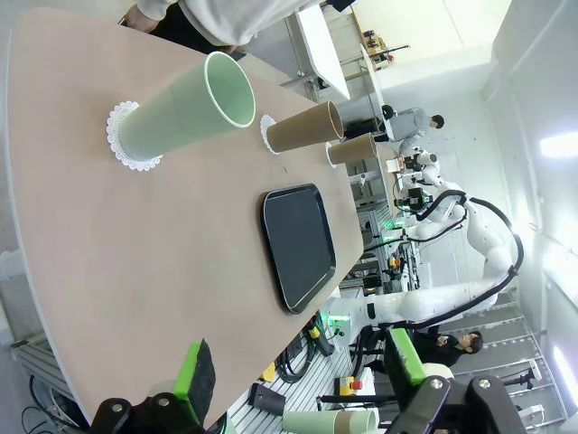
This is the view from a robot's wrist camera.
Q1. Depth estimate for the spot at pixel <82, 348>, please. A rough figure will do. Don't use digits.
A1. Twenty-seven centimetres

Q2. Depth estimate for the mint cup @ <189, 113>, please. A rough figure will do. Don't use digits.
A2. Thirty centimetres

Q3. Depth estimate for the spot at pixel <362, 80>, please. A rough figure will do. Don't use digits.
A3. Three hundred ninety-eight centimetres

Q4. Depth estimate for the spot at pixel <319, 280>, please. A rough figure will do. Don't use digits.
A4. Eighty-two centimetres

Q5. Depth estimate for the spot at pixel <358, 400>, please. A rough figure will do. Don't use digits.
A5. Eighty centimetres

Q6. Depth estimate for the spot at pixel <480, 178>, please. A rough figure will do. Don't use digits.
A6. Four hundred seventy-two centimetres

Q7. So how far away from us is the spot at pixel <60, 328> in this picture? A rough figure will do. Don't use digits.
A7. Twenty-five centimetres

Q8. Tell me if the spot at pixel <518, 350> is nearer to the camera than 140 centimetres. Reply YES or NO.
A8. NO

